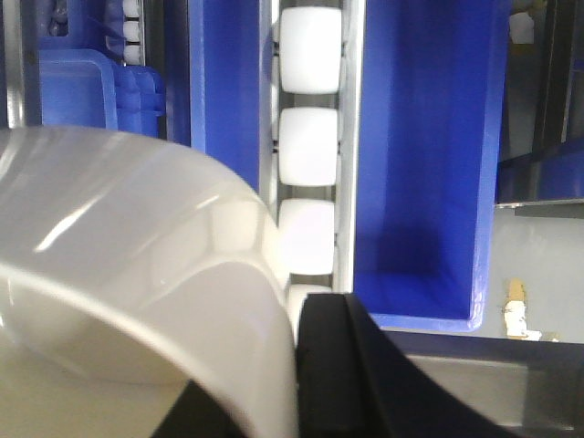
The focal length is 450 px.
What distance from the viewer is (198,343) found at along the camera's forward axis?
0.245 feet

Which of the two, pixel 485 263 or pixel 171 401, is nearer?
pixel 171 401

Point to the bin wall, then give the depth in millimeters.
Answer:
(213, 100), 608 millimeters

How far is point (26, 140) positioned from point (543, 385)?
235 millimetres

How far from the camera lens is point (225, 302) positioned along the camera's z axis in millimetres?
86

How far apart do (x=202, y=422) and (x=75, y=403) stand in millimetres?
92

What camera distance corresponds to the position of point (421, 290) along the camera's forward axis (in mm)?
563

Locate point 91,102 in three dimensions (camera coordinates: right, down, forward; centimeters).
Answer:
(-27.0, -13.9, 61.6)

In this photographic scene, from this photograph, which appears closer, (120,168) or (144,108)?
(120,168)

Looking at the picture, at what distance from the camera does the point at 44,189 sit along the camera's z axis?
0.278ft

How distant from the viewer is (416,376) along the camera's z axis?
80 millimetres

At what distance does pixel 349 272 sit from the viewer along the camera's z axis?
195 millimetres

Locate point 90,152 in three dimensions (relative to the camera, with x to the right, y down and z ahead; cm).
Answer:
(-4.5, -1.2, 10.1)

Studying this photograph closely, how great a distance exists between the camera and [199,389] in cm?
8.0

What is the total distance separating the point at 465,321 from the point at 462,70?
31.0 cm

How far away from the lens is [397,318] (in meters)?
0.471

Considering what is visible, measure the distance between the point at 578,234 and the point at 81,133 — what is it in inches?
39.72

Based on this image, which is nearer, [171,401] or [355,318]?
[355,318]
